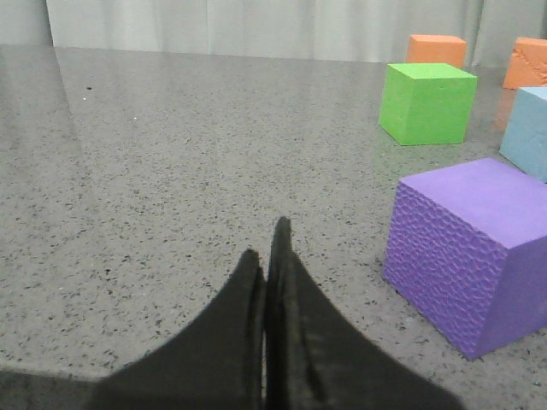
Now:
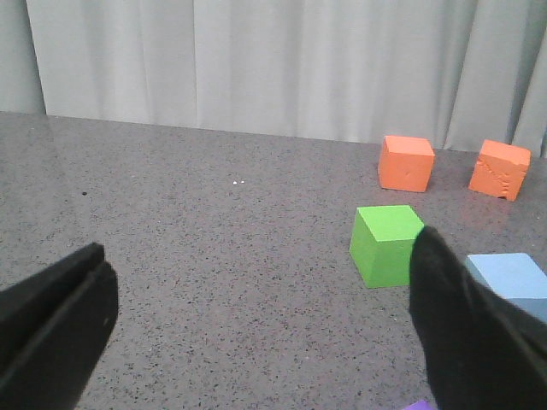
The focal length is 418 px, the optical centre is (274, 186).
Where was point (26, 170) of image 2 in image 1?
[30, 77]
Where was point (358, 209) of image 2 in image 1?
[389, 65]
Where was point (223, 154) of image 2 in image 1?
[236, 69]
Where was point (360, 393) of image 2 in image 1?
hidden
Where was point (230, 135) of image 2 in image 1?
[243, 59]
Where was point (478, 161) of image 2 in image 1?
[513, 52]
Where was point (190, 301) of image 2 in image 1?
[204, 153]
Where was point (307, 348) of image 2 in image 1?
[339, 183]
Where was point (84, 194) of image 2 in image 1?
[89, 90]
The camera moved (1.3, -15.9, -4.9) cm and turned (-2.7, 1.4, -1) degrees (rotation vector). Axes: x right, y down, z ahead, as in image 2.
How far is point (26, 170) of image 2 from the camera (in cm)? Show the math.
Same point in image 1: (30, 77)
Lens distortion: small
With the camera's turn undone = (30, 77) rotated by (2.7, -1.4, 1) degrees = (15, 49)
Parallax in y = 49 - 170 = -121 px
Pixels from centre = 49 - 186 = -137 px
Depth = (focal length × move down - pixels from centre × move ahead) / parallax = (418 × (-15.9) - (-137) × (-4.9)) / (-121) = (-6646.2 - 671.3) / (-121) = -7317.5 / (-121) = 60.5 cm
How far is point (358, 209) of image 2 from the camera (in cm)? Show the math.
Same point in image 1: (389, 65)
Lens distortion: small
With the camera's turn undone = (389, 65) rotated by (2.7, -1.4, 1) degrees = (382, 46)
Parallax in y = 46 - 209 = -163 px
Pixels from centre = 46 - 186 = -140 px
Depth = (focal length × move down - pixels from centre × move ahead) / parallax = (418 × (-15.9) - (-140) × (-4.9)) / (-163) = (-6646.2 - 686) / (-163) = -7332.2 / (-163) = 45.0 cm
